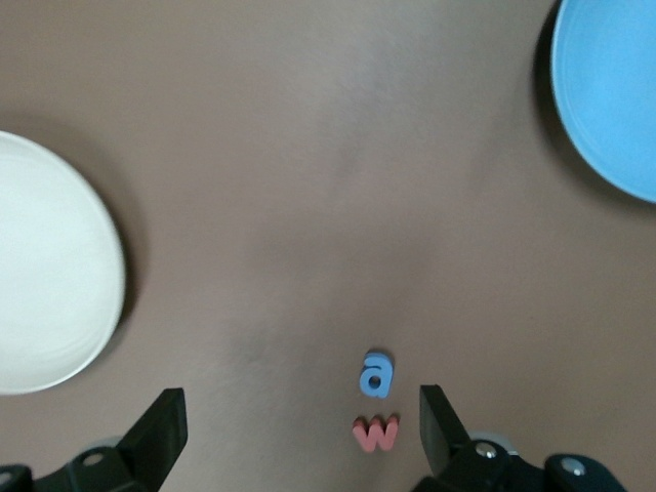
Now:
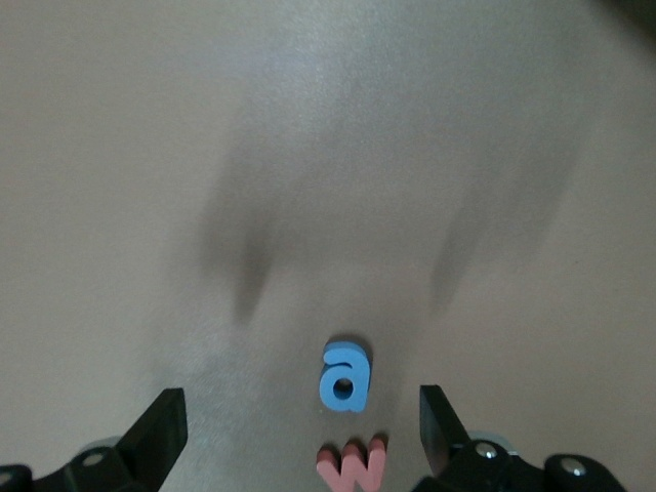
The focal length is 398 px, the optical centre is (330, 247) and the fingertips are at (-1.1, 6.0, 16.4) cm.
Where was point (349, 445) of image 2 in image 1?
[374, 418]
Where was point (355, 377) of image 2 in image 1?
[383, 375]
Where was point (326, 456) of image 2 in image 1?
[359, 424]
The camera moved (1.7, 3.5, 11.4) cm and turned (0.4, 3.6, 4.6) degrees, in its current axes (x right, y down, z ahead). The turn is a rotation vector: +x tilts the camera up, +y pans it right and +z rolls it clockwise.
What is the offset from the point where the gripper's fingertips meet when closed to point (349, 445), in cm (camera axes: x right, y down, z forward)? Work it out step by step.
Match in image 1: (374, 418)
Lens distortion: small
With the camera's turn undone = (374, 418) rotated by (-0.4, -3.6, -4.6) degrees = (363, 417)
Disparity in y = 417 - 445 = -28 px
Pixels from centre = 417 - 247 = 170 px
Depth = (focal length * move down - pixels from centre * move ahead) / disparity = (398 * 3.5 - 170 * 11.4) / (-28) = (1393 - 1938) / (-28) = -545 / (-28) = 19.5 cm
Right of the camera = (x - centre x) * depth / focal length = (349 - 330) * 19.5 / 398 = 0.9 cm
Down from the camera = (y - centre y) * depth / focal length = (445 - 247) * 19.5 / 398 = 9.7 cm
Offset = (right, down, depth) - fingertips = (0.9, 9.7, 19.5) - (-1.1, 6.0, 16.4) = (2.0, 3.7, 3.1) cm
Between the fingers? no
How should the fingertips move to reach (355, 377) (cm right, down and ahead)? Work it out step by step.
Match in image 1: (383, 375)
Lens distortion: small
With the camera's turn undone = (383, 375) rotated by (-0.4, -3.6, -4.6) degrees = (368, 373)
Disparity in x = 368 - 355 = 13 px
Pixels from centre = 368 - 330 = 38 px
Depth = (focal length * move right - pixels from centre * move ahead) / disparity = (398 * 1.7 - 38 * 11.4) / 13 = (676.6 - 433.2) / 13 = 243.4 / 13 = 18.7 cm
Right of the camera = (x - centre x) * depth / focal length = (355 - 330) * 18.7 / 398 = 1.2 cm
Down from the camera = (y - centre y) * depth / focal length = (377 - 247) * 18.7 / 398 = 6.1 cm
Offset = (right, down, depth) - fingertips = (1.2, 6.1, 18.7) - (-1.1, 6.0, 16.4) = (2.3, 0.1, 2.3) cm
Between the fingers? no
